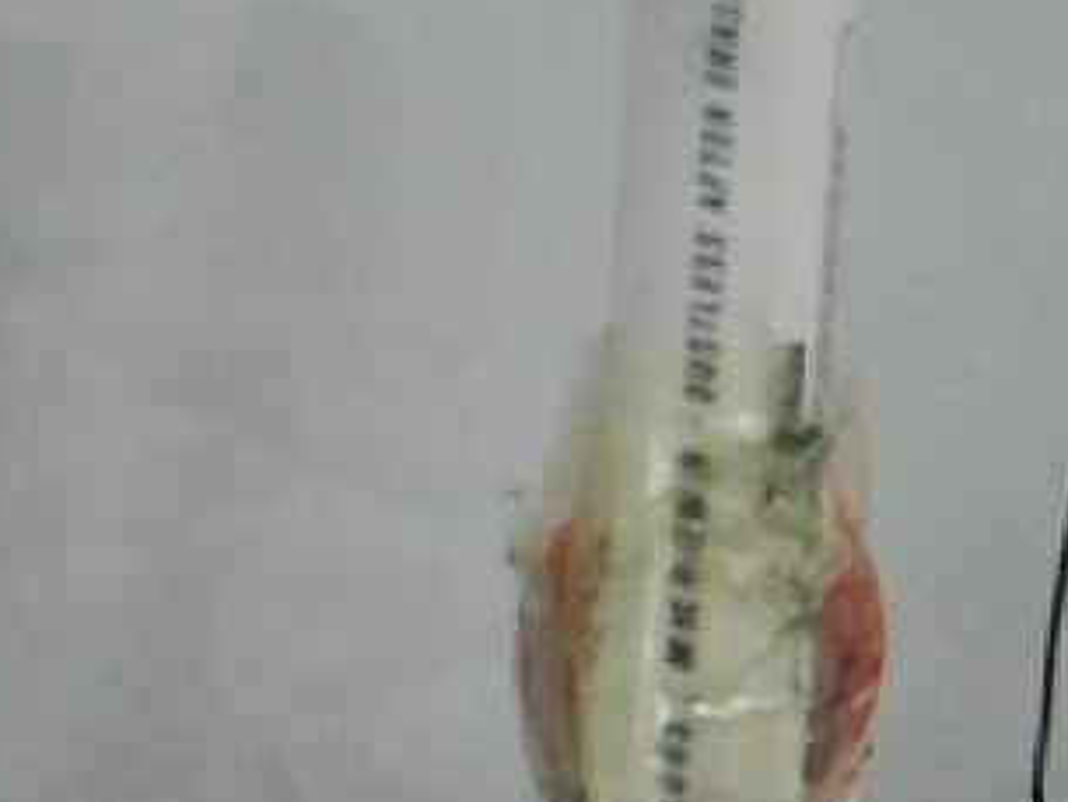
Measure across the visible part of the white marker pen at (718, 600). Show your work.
Physical size ≈ 2.5 cm
Opposite edges: (520, 604), (881, 598)
Apparent size = √((881 − 520)² + (604 − 598)²) = 361 px
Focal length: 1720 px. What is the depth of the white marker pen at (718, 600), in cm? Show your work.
Depth = focal length × physical size / apparent size = 1720 × 2.5 / 361 = 11.9 cm
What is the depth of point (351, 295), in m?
0.151
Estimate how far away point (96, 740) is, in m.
0.147
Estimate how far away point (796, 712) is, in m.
0.114
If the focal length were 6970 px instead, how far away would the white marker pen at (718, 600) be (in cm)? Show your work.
Depth = focal length × physical size / apparent size = 6970 × 2.5 / 361 = 48.3 cm
